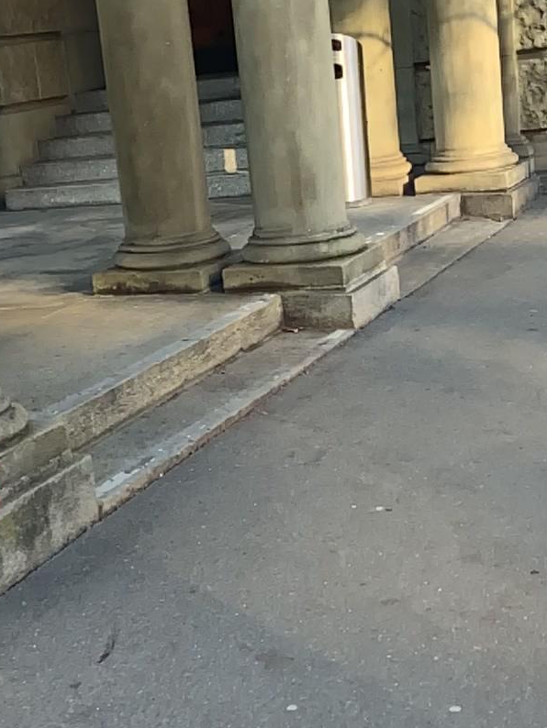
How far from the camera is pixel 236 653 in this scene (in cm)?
334

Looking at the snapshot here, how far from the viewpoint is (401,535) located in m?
3.95

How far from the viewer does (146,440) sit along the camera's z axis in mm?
4828

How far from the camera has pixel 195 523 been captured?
4164 mm

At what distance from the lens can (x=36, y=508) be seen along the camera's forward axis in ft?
13.4
